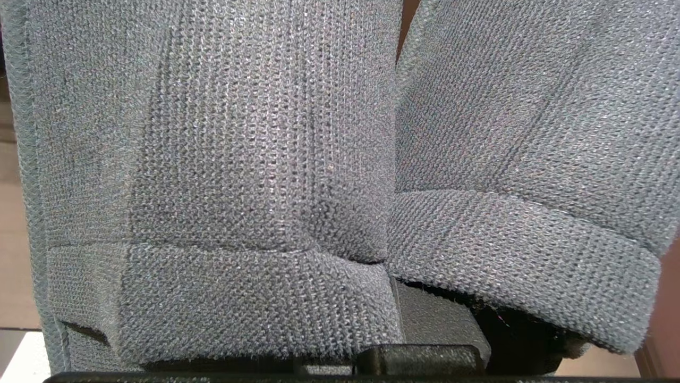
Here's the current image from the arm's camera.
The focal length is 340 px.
Operator: The surface at (x=26, y=314) is how far from the camera?
Robot: ~66.4 centimetres
